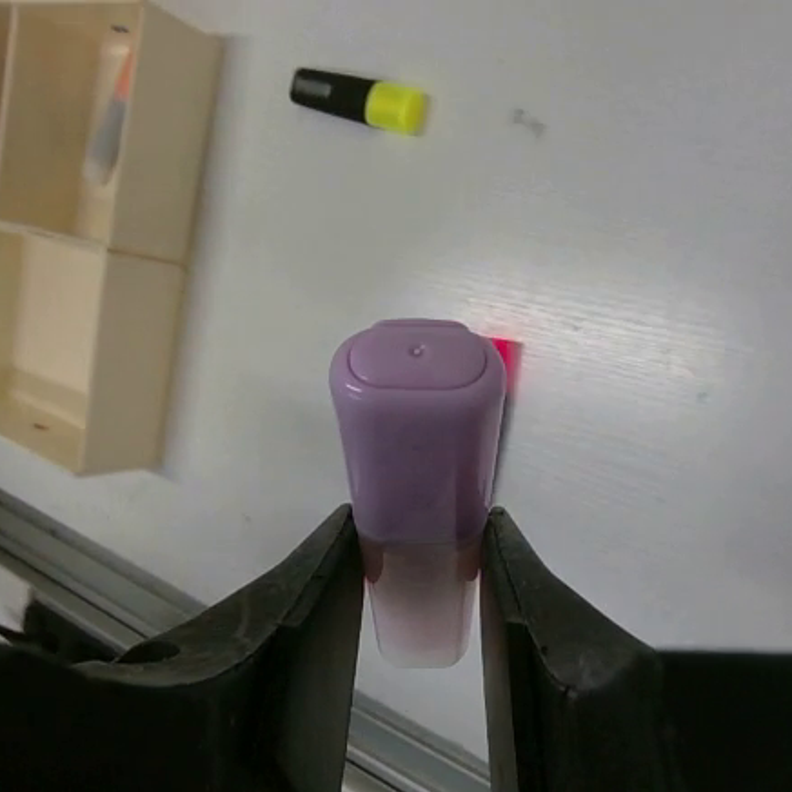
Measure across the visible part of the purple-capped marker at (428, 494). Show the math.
Physical size ≈ 2.2 cm
Endpoints: (353, 494), (491, 494)
Size in the image = 491 - 353 = 138 px
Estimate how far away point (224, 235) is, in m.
0.535
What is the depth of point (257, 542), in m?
0.534
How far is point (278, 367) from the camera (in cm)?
51.5
